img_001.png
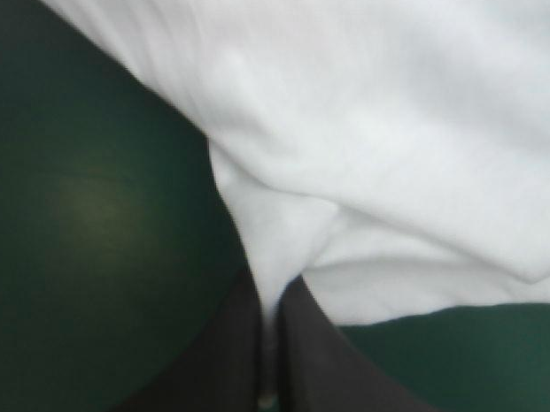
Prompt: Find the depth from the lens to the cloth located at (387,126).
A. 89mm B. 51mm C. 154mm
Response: C.

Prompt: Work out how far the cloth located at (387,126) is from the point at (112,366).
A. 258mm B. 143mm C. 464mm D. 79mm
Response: B.

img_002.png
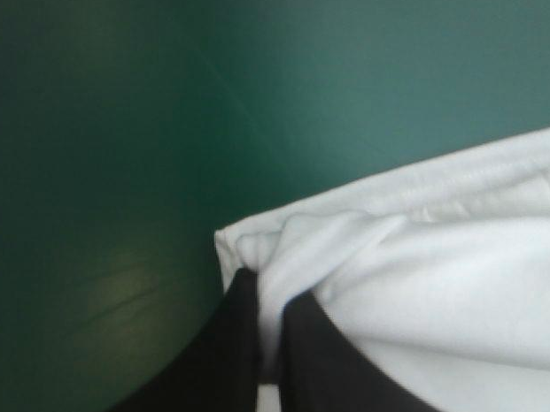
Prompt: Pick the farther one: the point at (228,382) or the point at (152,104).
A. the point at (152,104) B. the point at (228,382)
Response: A.

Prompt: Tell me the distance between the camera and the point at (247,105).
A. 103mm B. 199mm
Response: B.

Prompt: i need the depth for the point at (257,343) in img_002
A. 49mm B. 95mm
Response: B.

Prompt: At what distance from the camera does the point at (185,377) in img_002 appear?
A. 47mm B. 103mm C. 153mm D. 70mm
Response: D.

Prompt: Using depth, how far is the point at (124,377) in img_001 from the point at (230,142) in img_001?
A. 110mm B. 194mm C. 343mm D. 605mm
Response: A.

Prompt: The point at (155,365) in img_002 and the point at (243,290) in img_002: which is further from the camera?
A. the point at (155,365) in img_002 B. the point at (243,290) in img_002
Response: A.

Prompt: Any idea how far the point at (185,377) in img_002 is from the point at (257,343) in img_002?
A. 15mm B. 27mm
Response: B.

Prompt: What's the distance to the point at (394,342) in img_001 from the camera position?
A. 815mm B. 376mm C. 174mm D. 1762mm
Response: C.

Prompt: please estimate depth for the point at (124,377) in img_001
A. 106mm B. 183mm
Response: B.

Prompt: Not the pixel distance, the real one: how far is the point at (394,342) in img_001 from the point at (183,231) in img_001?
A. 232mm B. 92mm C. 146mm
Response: B.

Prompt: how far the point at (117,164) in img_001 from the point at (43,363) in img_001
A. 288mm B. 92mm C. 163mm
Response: B.

